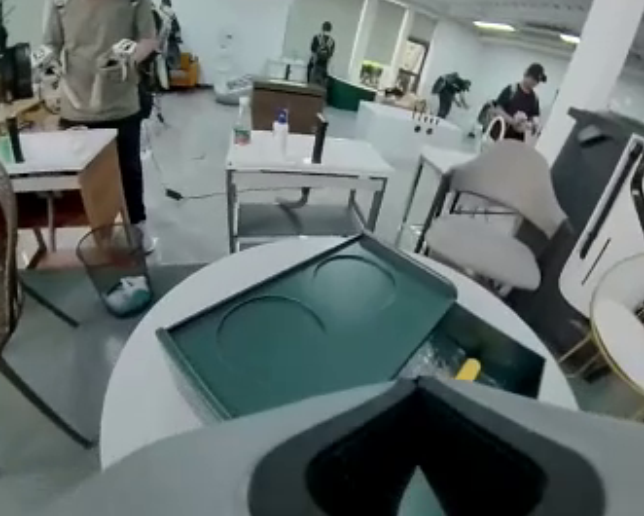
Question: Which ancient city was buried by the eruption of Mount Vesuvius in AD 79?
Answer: Pompeii was buried by that eruption.

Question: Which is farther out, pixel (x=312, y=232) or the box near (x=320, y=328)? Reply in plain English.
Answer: Checking pixel (x=312, y=232) against the box near (x=320, y=328), the farther from the camera turns out to be pixel (x=312, y=232).

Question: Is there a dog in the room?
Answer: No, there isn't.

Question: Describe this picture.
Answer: A gripper camera looks over a round white table holding a dark green box with a flat lid or tray, in a bright room with desks, chairs and several people in the background.

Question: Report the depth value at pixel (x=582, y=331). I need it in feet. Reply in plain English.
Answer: Relative to the camera, pixel (x=582, y=331) sits at a depth of 3.1 feet.

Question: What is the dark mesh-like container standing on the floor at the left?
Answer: It is a waste bin.

